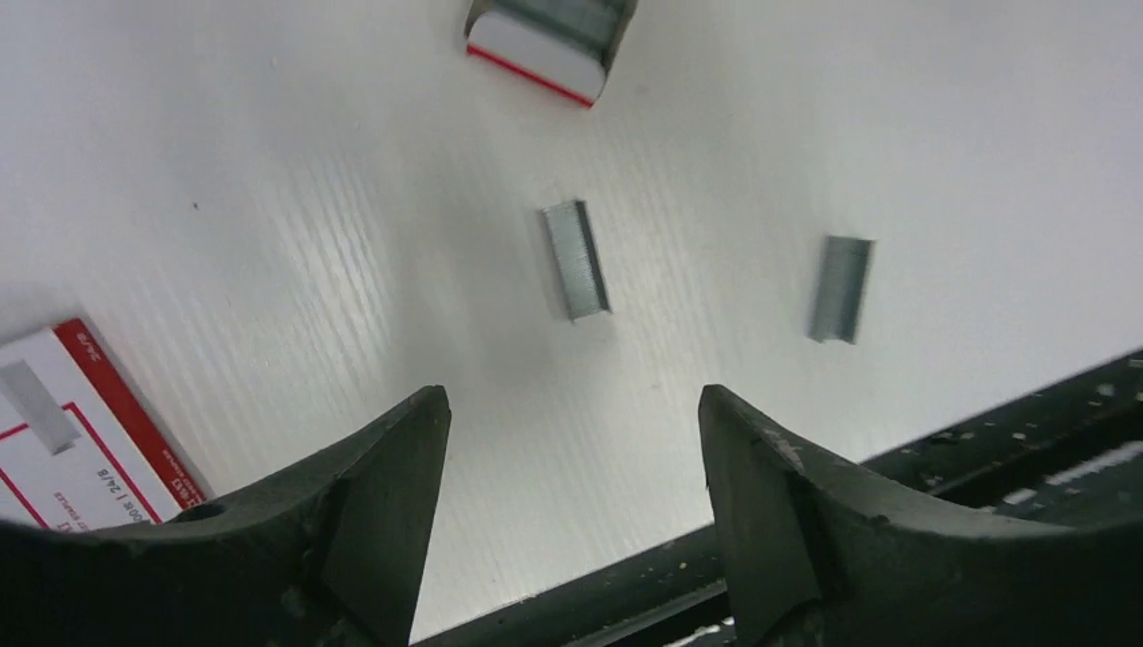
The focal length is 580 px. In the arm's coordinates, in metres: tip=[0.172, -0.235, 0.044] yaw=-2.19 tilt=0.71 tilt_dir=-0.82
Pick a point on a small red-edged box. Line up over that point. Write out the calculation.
Small red-edged box: pixel (93, 471)
Where the gripper would land: (553, 360)
Offset right in the picture: about -0.130 m
Offset up in the picture: about -0.023 m
Picture right, in the arm's axes = (cos(yaw), sin(yaw)) = (cos(-2.19), sin(-2.19)) = (-0.580, -0.814)
Picture up, in the arm's axes = (-sin(yaw), cos(yaw)) = (0.814, -0.580)
Move = offset right * picture right + offset up * picture up = -0.130 * (-0.580, -0.814) + (-0.023) * (0.814, -0.580) = (0.057, 0.119) m
Goal = tip + move = (0.172, -0.235) + (0.057, 0.119) = (0.229, -0.116) m
Length of the move = sqrt(0.057^2 + 0.119^2) = 0.132 m
Lined up before the move (within 0.02 m)? 0.132 >= 0.02, so no
